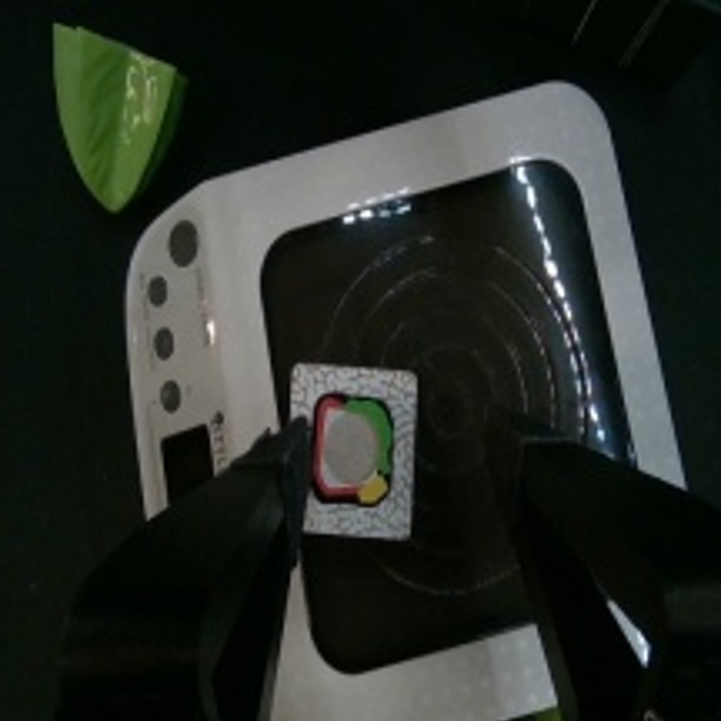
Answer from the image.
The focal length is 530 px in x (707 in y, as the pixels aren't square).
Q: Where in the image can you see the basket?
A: Not in frame
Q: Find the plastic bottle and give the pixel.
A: Not in the image
Q: Estimate the camera's range to the point at column 375, row 218. A rough figure will do.
A: 7 inches
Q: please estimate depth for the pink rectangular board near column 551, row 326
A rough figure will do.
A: No pink rectangular board in view
Q: What's the range from the camera to the point at column 181, row 298? A rough figure will do.
A: 7 inches
Q: Point to a white scale, then give the depth in inches.
A: column 562, row 231, 7 inches
